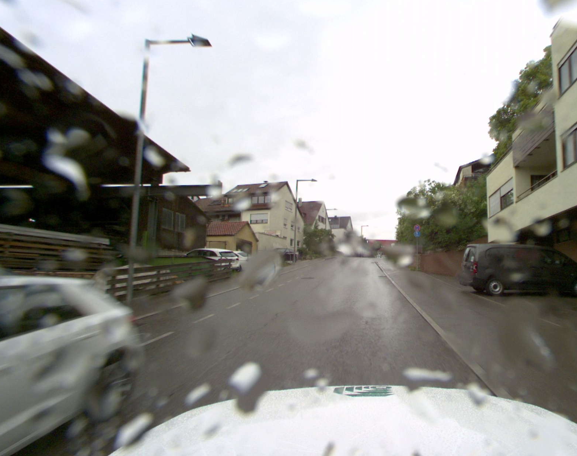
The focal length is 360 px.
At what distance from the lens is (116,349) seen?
3806 millimetres

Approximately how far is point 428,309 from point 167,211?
20147 mm

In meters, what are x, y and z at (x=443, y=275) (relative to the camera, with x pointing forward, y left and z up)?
(20.00, -9.33, -2.80)

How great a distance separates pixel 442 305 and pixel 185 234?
20.9 meters

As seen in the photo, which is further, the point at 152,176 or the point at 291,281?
the point at 152,176

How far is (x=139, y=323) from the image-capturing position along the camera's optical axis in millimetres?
4158

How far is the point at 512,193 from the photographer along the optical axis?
15783 millimetres

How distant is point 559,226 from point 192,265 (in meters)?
16.0

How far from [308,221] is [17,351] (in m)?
67.1

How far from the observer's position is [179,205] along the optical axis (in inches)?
1026

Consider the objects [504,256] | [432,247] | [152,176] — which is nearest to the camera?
[504,256]

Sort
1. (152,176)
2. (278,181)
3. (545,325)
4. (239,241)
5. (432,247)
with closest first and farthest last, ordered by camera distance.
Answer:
1. (545,325)
2. (152,176)
3. (432,247)
4. (239,241)
5. (278,181)

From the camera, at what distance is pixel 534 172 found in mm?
15012

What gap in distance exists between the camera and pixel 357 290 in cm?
1318

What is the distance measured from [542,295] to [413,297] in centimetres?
461

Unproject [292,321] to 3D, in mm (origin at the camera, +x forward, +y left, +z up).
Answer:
(7794, -119, -2010)

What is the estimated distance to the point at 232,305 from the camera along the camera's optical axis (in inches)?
406

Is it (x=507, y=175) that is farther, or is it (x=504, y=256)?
(x=507, y=175)

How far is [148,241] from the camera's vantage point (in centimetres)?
2108

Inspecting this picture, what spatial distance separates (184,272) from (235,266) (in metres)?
5.36

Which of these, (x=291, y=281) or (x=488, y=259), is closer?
(x=488, y=259)

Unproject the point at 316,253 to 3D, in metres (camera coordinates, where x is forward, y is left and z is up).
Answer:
(53.99, -4.56, -3.91)

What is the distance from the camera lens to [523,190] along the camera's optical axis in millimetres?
14963
